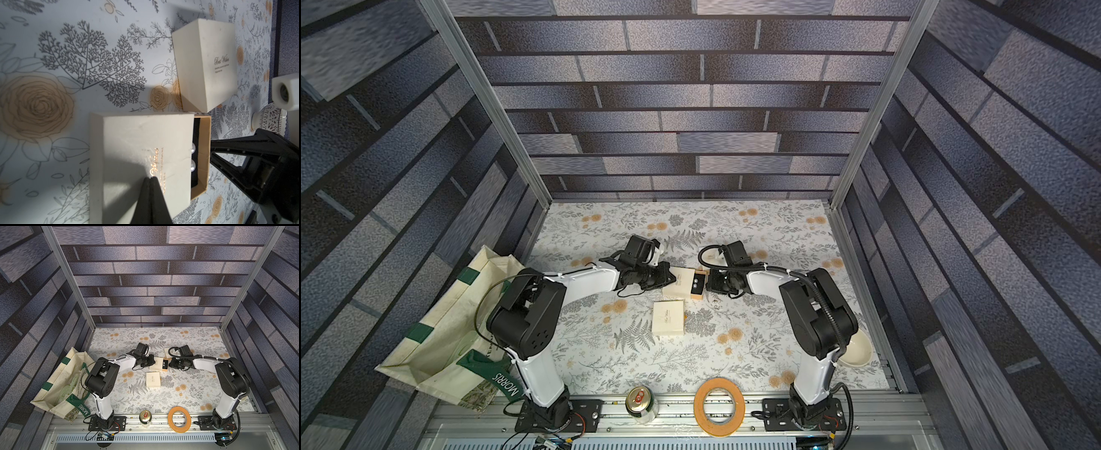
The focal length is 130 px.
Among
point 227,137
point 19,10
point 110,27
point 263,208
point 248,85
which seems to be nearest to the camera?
point 19,10

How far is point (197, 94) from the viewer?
0.485 ft

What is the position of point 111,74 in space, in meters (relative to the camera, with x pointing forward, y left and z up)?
(0.111, 0.034, 0.031)

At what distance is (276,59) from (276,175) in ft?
1.864

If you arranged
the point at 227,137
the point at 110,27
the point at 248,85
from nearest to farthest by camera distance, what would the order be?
the point at 110,27 → the point at 227,137 → the point at 248,85

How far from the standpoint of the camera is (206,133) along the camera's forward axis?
154 millimetres

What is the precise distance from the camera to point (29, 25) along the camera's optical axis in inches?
3.08

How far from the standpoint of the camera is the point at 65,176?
0.095m

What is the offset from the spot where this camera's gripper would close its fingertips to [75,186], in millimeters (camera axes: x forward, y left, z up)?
(4, 58, -5)

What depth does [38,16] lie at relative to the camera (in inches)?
3.17

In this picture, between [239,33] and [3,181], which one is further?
[239,33]

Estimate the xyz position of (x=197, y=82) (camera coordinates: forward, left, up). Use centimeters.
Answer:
(14.4, -5.4, 3.2)

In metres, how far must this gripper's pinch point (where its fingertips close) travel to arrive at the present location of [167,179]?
0.022

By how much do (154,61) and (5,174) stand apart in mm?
142

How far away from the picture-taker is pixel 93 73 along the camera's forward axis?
0.336ft

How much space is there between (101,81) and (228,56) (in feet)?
0.535

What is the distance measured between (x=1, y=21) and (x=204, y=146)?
19.7cm

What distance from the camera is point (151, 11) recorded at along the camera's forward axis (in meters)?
0.132

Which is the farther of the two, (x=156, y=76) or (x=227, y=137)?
(x=227, y=137)

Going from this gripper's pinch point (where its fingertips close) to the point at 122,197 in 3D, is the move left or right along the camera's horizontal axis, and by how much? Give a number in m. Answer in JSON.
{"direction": "left", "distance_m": 0.018}

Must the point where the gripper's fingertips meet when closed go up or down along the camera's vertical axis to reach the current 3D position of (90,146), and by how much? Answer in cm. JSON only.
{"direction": "up", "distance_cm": 2.3}

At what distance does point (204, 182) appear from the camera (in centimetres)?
16.3

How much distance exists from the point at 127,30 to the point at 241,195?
18.14 inches

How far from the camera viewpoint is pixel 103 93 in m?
0.108

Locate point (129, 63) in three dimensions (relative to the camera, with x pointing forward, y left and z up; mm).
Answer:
(121, 19, 44)

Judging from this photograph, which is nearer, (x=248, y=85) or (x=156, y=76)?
(x=156, y=76)

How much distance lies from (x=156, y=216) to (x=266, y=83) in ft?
1.900
